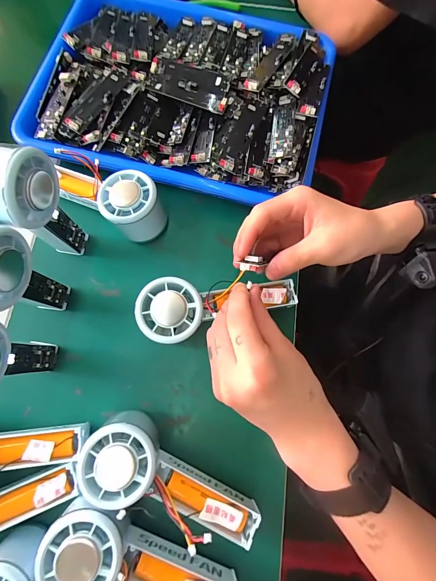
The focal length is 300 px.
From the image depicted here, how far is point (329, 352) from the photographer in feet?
1.23

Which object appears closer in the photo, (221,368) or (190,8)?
(221,368)

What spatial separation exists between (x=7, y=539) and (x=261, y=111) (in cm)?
45.5

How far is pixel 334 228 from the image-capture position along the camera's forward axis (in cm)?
25.1

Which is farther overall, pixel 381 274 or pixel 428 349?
pixel 381 274

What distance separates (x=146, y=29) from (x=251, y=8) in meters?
0.18

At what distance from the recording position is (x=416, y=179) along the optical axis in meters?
1.38

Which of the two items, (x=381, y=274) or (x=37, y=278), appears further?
(x=381, y=274)

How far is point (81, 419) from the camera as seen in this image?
0.969 ft

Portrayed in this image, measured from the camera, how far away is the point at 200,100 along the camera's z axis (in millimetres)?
315

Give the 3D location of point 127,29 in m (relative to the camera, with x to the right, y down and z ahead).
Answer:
(-0.113, -0.327, 0.347)

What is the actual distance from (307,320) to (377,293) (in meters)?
0.09

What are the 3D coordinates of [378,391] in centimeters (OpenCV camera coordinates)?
(17.7, 10.9, 34.5)

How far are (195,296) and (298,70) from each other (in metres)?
0.28

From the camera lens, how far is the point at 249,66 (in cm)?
33.1

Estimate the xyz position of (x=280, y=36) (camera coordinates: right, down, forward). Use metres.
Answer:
(0.076, -0.308, 0.339)

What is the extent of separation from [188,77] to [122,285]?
9.59 inches

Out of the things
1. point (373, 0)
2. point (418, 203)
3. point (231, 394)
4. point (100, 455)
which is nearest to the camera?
point (231, 394)

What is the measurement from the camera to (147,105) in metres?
0.32

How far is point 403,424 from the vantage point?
1.069ft

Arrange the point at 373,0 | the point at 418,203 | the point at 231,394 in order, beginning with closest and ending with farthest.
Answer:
the point at 231,394
the point at 418,203
the point at 373,0

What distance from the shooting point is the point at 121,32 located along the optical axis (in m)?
0.35

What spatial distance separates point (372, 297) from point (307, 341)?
0.317 feet
